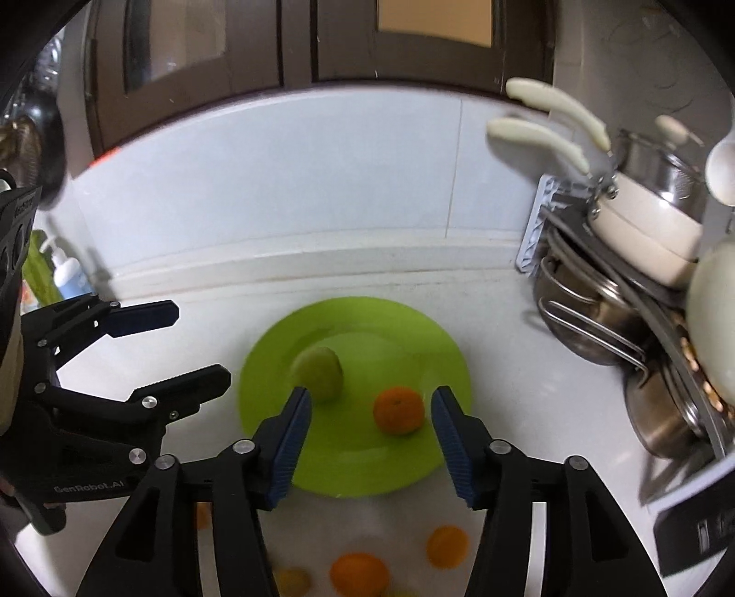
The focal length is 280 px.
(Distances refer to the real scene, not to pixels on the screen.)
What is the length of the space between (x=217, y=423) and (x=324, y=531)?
0.15 m

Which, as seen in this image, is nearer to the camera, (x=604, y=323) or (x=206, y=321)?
(x=604, y=323)

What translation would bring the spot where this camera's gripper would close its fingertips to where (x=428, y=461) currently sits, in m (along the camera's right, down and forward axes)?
(0.044, 0.080, 0.072)

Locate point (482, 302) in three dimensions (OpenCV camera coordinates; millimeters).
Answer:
(150, -17, 363)

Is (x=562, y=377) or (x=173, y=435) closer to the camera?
(x=173, y=435)

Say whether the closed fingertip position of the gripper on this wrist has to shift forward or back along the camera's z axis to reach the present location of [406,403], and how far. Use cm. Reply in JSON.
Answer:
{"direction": "forward", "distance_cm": 8.9}

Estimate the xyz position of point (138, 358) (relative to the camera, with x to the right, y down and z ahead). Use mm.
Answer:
(-318, 60, 287)

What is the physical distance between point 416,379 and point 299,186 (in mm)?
265

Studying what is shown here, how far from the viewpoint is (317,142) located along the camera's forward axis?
28.2 centimetres

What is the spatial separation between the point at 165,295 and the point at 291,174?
290mm

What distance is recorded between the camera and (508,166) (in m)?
0.32

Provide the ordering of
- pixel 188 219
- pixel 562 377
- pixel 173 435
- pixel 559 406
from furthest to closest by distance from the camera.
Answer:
pixel 188 219, pixel 562 377, pixel 559 406, pixel 173 435

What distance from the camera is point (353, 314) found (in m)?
0.32

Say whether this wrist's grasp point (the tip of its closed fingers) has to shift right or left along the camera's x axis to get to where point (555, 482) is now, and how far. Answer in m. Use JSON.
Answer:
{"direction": "right", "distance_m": 0.055}

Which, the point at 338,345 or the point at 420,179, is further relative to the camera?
the point at 420,179

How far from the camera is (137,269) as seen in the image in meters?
0.35

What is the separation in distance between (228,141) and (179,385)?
300 mm

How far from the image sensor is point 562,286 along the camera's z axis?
0.786ft

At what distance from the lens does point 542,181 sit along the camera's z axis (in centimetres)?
29.5

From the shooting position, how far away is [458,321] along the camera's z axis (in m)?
0.34

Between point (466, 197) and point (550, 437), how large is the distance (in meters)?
0.31

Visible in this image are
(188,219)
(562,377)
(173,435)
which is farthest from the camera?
(188,219)

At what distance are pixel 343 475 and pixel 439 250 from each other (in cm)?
31.4

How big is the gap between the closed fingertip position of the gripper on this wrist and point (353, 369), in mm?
156

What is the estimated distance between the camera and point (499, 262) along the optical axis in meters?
0.41

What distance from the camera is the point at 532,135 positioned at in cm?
23.2

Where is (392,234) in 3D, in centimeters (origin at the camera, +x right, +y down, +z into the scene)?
(3.0, -11.1, 38.2)
